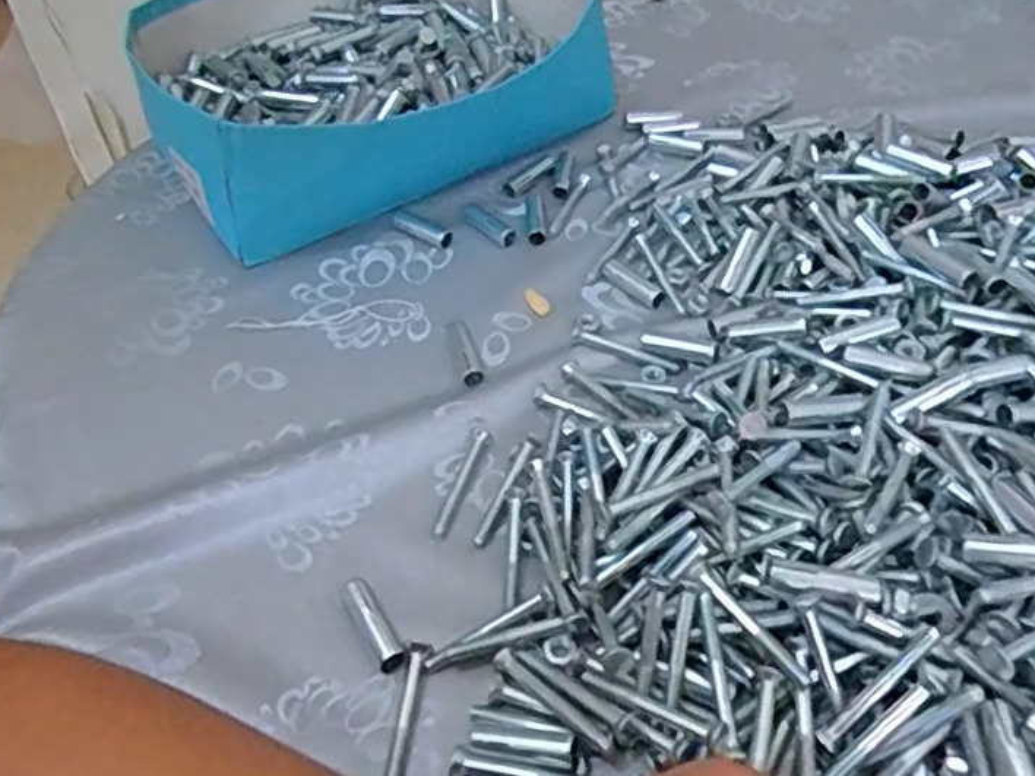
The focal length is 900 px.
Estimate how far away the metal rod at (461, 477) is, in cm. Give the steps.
Edge pixels: (485, 428), (439, 540)
True size: about 5.5 cm
Size in pixels = sqrt((485 - 439)^2 + (540 - 428)^2) = 121 px
Depth = focal length * true size / size in pixels = 900 * 5.5 / 121 = 40.9 cm
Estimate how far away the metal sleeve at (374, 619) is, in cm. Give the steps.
Edge pixels: (349, 579), (398, 666)
True size: about 4.0 cm
Size in pixels = sqrt((398 - 349)^2 + (666 - 579)^2) = 100 px
Depth = focal length * true size / size in pixels = 900 * 4.0 / 100 = 36.0 cm
